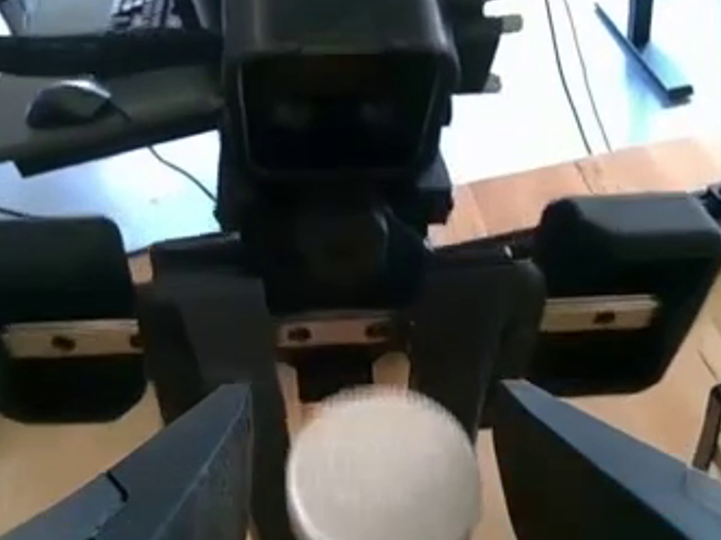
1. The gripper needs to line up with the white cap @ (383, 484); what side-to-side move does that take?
0.2 cm to the left
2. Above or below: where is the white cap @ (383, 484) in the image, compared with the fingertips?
below
